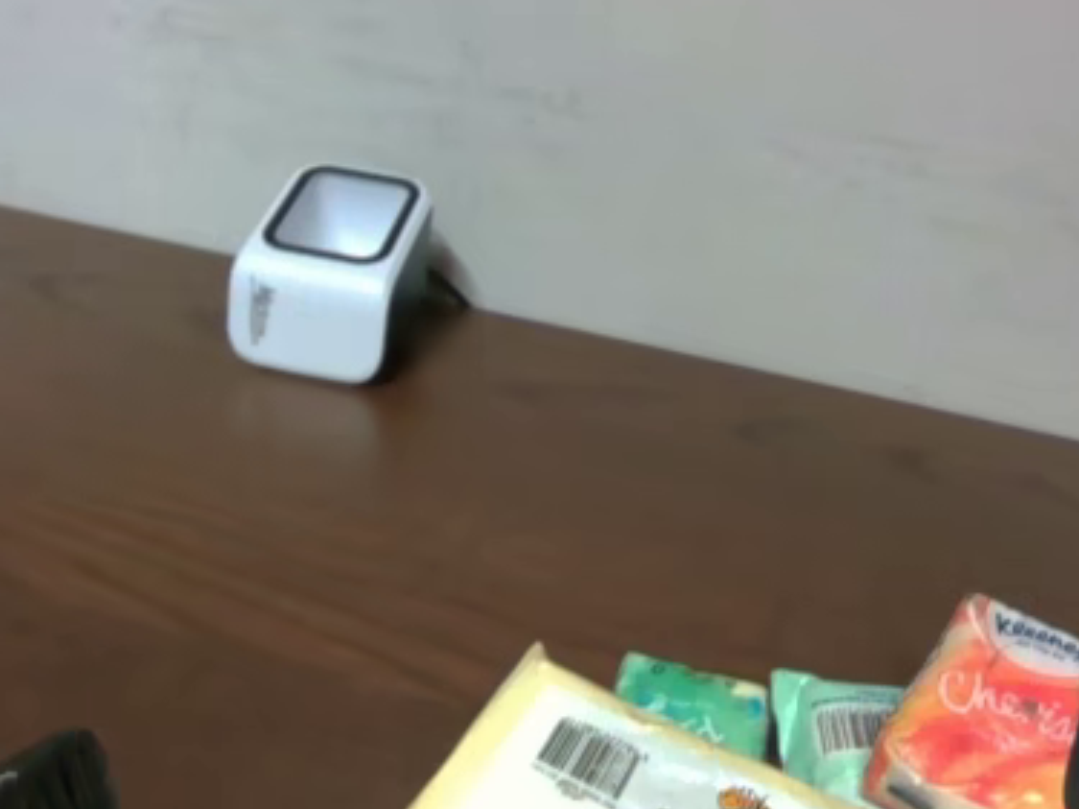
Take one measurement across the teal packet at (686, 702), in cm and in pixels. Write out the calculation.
Actual span ~ 4.9 cm
Edge pixels: (616, 685), (766, 723)
Span in pixels = sqrt((766 - 616)**2 + (723 - 685)**2) = 155 px
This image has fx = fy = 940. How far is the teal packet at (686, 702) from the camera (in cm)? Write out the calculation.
Depth = focal length * actual span / span in pixels = 940 * 4.9 / 155 = 29.7 cm
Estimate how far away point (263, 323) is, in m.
0.50
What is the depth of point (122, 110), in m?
0.62
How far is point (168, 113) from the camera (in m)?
0.62
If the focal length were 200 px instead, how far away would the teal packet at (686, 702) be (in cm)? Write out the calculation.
Depth = focal length * actual span / span in pixels = 200 * 4.9 / 155 = 6.3 cm
